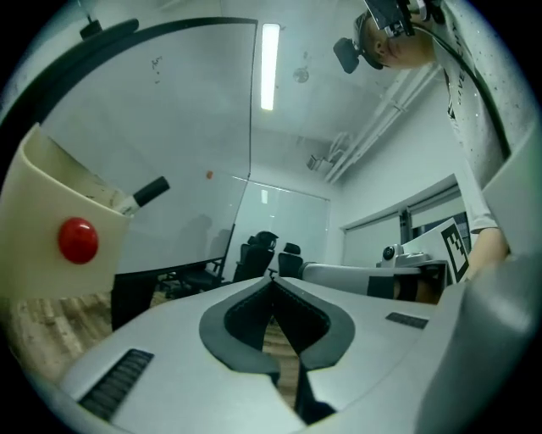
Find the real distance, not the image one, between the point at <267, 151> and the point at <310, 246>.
258 centimetres
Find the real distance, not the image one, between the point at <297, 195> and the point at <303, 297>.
300 centimetres
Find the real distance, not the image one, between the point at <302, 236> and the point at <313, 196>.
101 centimetres
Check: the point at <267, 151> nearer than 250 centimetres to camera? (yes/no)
no
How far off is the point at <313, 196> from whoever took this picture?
296 centimetres
